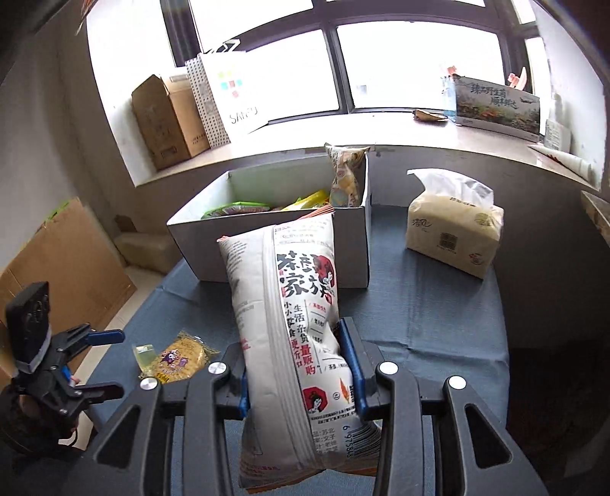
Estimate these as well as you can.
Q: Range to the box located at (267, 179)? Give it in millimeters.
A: 444
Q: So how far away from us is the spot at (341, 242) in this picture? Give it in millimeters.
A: 256
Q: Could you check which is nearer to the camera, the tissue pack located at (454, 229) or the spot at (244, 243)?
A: spot at (244, 243)
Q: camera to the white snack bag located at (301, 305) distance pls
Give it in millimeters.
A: 91
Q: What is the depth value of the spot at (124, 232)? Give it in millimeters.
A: 1072
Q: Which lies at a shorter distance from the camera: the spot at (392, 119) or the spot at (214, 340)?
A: spot at (214, 340)
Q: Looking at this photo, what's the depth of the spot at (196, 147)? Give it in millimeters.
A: 751
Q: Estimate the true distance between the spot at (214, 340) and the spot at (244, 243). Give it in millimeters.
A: 227
